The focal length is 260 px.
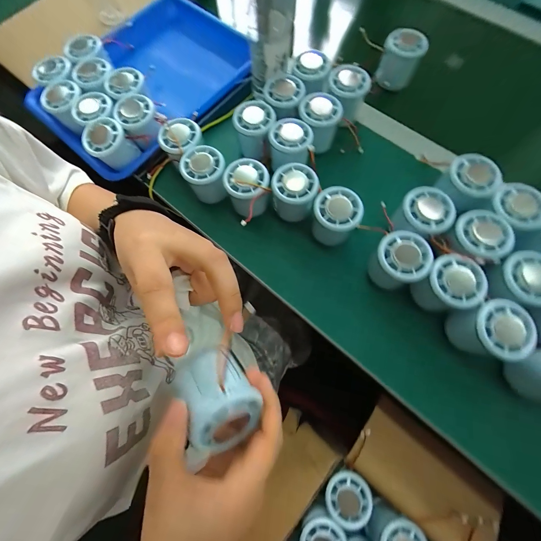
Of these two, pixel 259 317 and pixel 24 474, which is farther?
pixel 259 317

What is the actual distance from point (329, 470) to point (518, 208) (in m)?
0.406

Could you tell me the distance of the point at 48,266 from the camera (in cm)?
19.4

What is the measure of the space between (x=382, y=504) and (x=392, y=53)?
0.669 m

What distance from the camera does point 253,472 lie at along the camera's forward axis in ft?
0.566

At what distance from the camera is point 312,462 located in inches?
14.50

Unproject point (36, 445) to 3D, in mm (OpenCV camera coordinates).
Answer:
(-129, 96, 142)

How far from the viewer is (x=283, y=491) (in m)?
0.361

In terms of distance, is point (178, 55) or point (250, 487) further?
point (178, 55)

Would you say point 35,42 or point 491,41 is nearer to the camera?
point 491,41

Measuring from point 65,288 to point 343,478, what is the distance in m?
0.392

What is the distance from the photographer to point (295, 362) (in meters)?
0.569

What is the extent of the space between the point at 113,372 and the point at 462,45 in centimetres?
77.7

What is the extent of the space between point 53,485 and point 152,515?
0.196 ft

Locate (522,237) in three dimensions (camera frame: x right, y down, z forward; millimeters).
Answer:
(278, -36, 284)

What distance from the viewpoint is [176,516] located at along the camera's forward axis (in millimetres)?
158

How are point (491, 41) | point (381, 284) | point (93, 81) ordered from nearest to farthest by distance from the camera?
point (381, 284)
point (93, 81)
point (491, 41)

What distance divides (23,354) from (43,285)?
0.056m

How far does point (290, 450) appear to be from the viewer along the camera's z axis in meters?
0.394

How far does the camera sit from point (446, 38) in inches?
19.32

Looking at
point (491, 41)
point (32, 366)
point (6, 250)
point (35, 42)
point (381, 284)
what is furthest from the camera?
point (35, 42)

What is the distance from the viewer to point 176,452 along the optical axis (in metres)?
0.172

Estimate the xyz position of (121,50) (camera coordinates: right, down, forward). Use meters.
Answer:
(-0.279, -0.412, 0.483)
